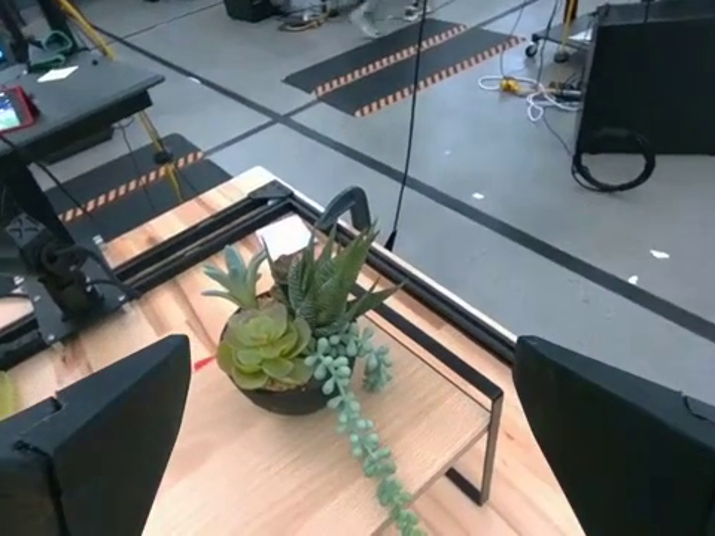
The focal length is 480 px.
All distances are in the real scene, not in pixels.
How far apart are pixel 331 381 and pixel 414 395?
0.260ft

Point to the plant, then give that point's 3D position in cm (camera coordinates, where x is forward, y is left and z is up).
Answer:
(294, 335), at (32.4, 4.3, -4.6)

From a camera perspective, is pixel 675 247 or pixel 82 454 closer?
pixel 82 454

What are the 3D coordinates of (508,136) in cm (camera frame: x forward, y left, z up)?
(257.6, -76.8, 67.6)

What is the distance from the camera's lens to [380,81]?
10.925 feet

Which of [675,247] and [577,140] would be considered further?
[577,140]

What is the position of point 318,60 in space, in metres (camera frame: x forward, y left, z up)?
(3.801, 0.317, 1.631)

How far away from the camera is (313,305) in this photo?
12.86 inches

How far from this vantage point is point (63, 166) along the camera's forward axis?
2.962m

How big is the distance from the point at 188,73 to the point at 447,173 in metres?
2.784

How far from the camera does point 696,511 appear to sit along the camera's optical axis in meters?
0.068

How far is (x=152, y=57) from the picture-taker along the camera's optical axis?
14.814 ft

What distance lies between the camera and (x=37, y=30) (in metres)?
1.262

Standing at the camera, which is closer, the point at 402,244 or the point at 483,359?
the point at 483,359

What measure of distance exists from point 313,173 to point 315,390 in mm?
2299

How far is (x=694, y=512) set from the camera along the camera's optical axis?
68 millimetres

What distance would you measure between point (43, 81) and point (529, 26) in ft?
11.335

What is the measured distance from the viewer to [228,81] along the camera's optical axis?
373.6 cm
